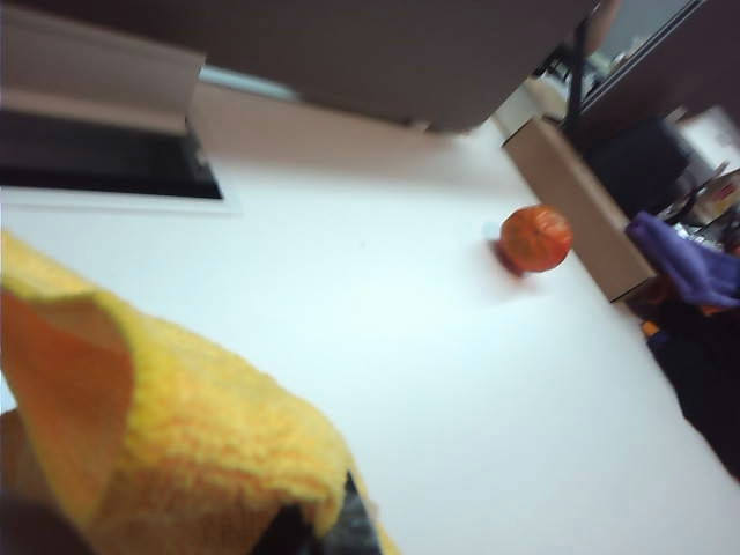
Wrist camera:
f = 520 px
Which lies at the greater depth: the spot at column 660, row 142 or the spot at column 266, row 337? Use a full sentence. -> Comparing the spot at column 266, row 337 and the spot at column 660, row 142, the more distant object is the spot at column 660, row 142.
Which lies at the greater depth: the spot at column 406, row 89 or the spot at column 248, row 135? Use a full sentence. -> Comparing the spot at column 248, row 135 and the spot at column 406, row 89, the more distant object is the spot at column 406, row 89.
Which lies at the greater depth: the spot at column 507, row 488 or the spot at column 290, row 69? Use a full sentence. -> Comparing the spot at column 290, row 69 and the spot at column 507, row 488, the more distant object is the spot at column 290, row 69.
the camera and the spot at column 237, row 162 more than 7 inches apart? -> yes
